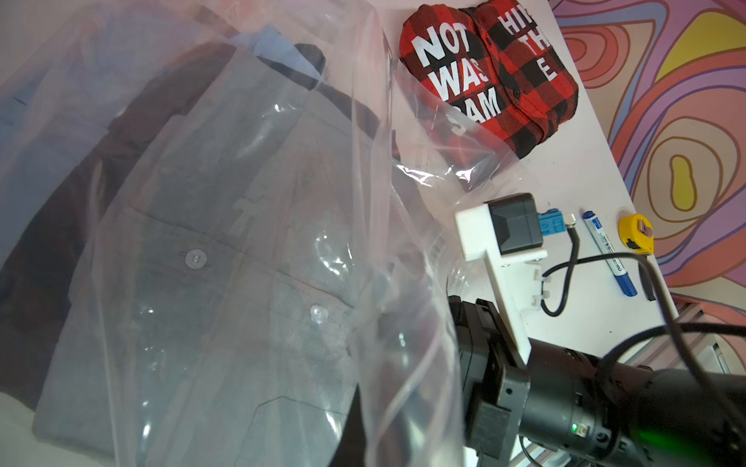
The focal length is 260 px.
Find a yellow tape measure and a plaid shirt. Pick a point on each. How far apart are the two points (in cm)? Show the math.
Yellow tape measure: pixel (635, 229), depth ~ 44.4 cm
Plaid shirt: pixel (480, 55), depth ~ 40.4 cm
Difference across the image ~ 37.8 cm
Depth difference = 44.4 - 40.4 = 4.0 cm
Total distance = sqrt(difference across the image**2 + depth difference**2) = sqrt(37.8**2 + 4.0**2) = 38.0 cm
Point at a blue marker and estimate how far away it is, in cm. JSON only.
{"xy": [599, 236], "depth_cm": 42.3}
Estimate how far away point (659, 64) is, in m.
0.46
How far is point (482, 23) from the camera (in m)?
0.43
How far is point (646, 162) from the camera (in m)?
0.51
